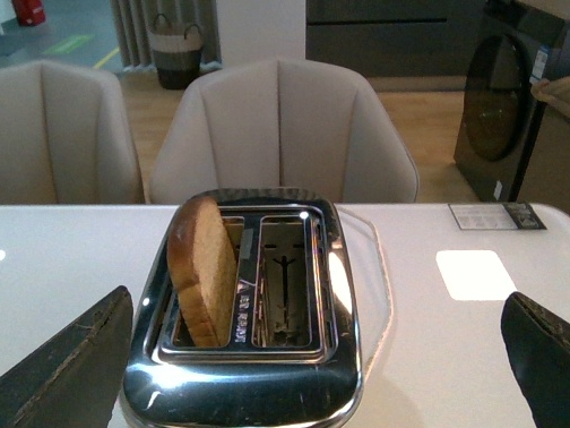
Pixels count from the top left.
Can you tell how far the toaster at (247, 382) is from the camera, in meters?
0.265 meters

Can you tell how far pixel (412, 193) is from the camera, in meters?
0.836 meters

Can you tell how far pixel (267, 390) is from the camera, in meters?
0.261 meters

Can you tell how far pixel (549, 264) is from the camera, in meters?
0.636 meters

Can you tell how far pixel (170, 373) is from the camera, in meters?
0.272 meters

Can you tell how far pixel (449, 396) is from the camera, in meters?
0.466 meters

